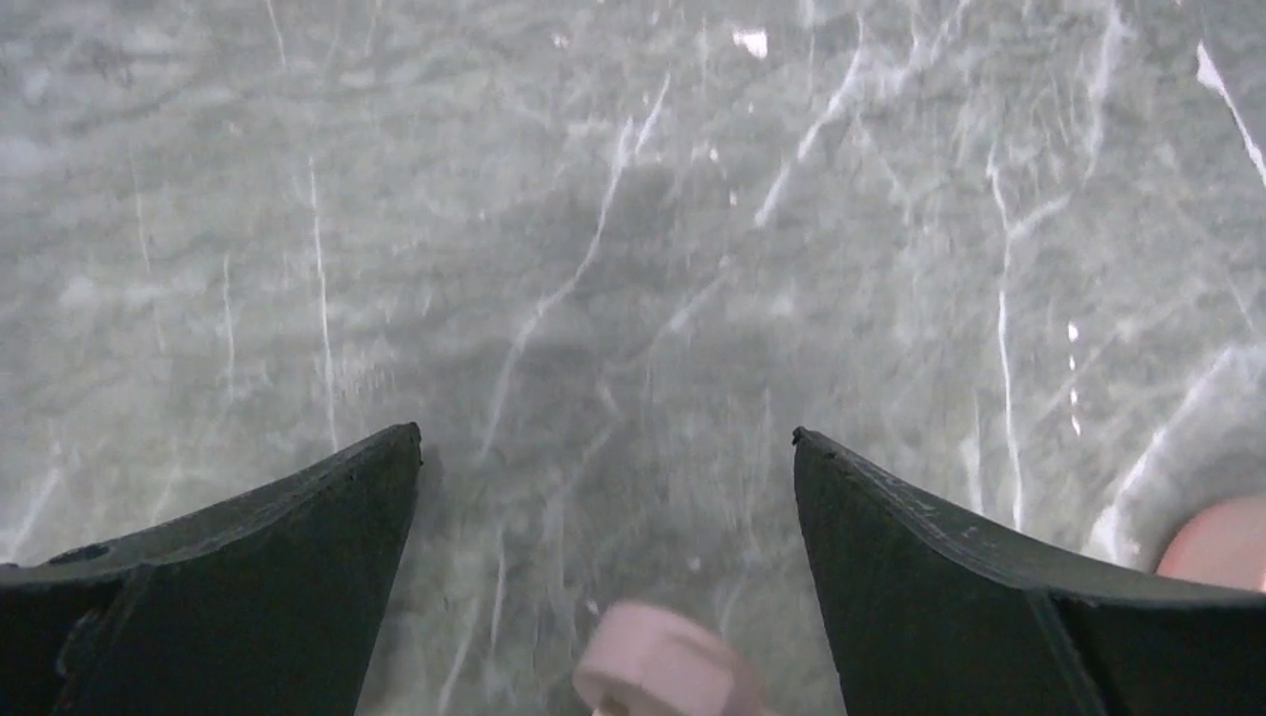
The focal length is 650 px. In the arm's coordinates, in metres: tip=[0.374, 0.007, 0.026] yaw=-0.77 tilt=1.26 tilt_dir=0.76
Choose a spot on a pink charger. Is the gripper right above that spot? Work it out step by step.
Pink charger: at (662, 670)
Going straight down, the gripper lands at: (599, 452)
Error right in the picture ≈ 0.010 m
Error up in the picture ≈ -0.048 m
Picture right, in the arm's axes = (cos(yaw), sin(yaw)) = (cos(-0.77), sin(-0.77)) = (0.718, -0.696)
Picture up, in the arm's axes = (-sin(yaw), cos(yaw)) = (0.696, 0.718)
Move = error right × picture right + error up × picture up = 0.010 × (0.718, -0.696) + (-0.048) × (0.696, 0.718) = (-0.026, -0.041) m
Target = tip + move = (0.374, 0.007) + (-0.026, -0.041) = (0.348, -0.034) m
Length of the move = √((-0.026)² + (-0.041)²) = 0.049 m
Lined up (within 0.02 m)? 0.049 ≥ 0.02, so no
